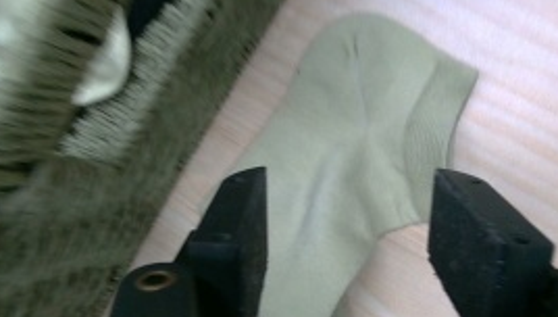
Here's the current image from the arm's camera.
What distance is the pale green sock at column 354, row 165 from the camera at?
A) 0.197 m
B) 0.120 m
A
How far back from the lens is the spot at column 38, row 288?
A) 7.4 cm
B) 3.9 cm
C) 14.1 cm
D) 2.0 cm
C
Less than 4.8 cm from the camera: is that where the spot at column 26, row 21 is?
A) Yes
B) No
B
